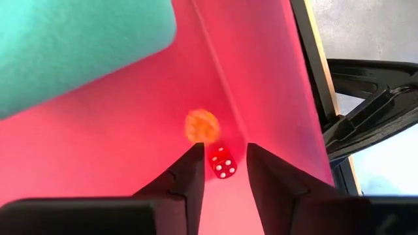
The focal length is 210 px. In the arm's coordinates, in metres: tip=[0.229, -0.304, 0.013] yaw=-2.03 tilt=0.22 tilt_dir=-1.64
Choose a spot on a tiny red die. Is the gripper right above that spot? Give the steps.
Tiny red die: pixel (222, 162)
Spot straight below the gripper: (221, 142)
Offset right in the image ≈ -0.001 m
Offset up in the image ≈ -0.012 m
Image right, in the arm's axes = (cos(yaw), sin(yaw)) = (cos(-2.03), sin(-2.03)) = (-0.443, -0.896)
Image up, in the arm's axes = (-sin(yaw), cos(yaw)) = (0.896, -0.443)
Move = offset right × image right + offset up × image up = -0.001 × (-0.443, -0.896) + (-0.012) × (0.896, -0.443) = (-0.010, 0.006) m
New position = tip + move = (0.229, -0.304) + (-0.010, 0.006) = (0.219, -0.298) m
Distance to move = √((-0.010)² + 0.006²) = 0.012 m
Lined up (within 0.02 m)? 0.012 < 0.02, so yes
